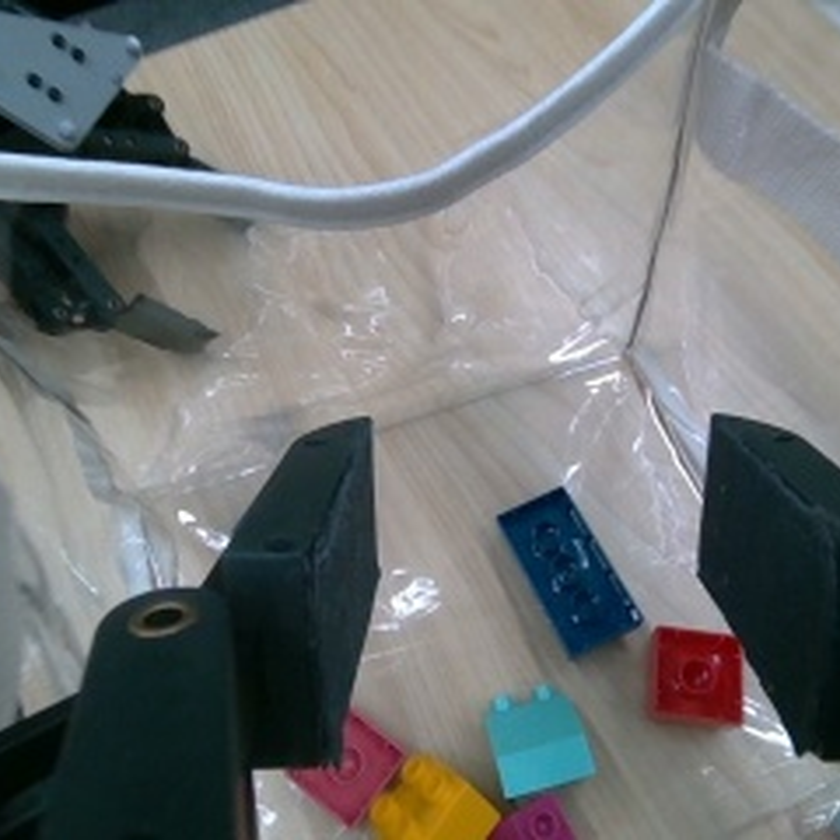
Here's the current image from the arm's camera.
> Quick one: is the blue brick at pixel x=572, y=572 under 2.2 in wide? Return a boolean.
True
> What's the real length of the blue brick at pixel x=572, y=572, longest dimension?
~6.3 cm
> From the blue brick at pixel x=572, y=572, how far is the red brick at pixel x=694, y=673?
~5.7 cm
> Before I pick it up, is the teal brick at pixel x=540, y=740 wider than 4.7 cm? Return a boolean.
False
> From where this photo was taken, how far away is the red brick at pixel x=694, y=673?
~27.6 cm
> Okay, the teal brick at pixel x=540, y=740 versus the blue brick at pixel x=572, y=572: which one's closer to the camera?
The teal brick
